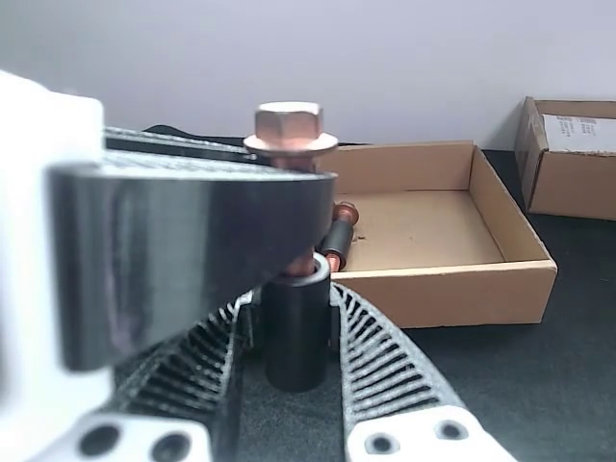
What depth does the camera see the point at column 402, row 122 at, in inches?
16.7 in.
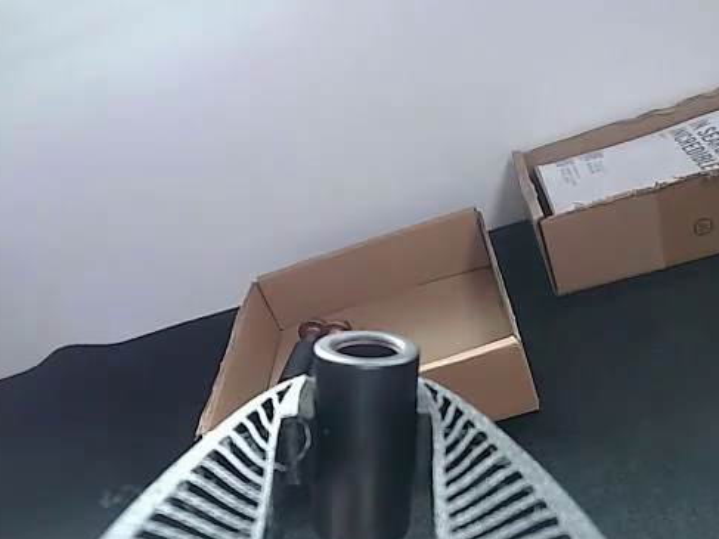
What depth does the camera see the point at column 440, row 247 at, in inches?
16.9 in.
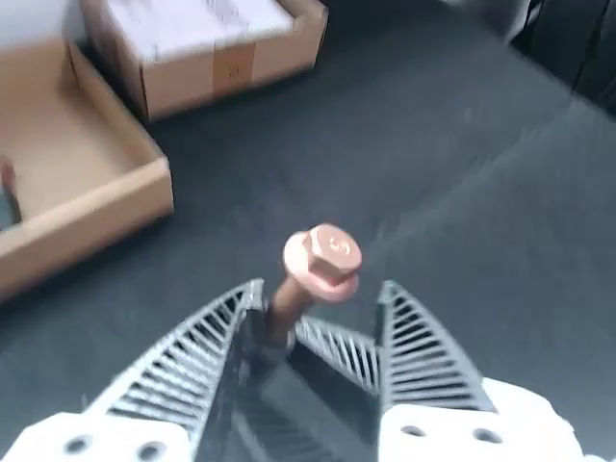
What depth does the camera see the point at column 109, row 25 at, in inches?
12.7 in.
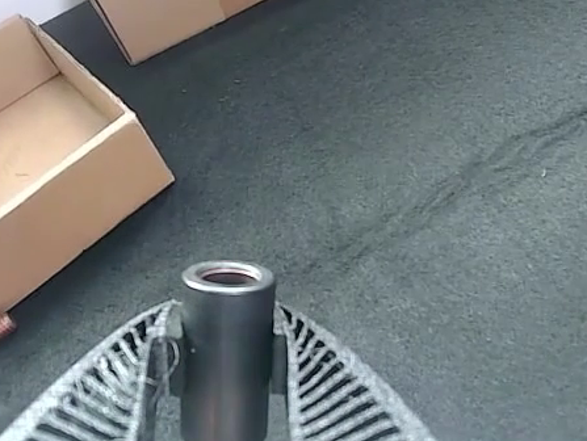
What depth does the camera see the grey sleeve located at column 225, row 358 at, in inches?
4.7 in.
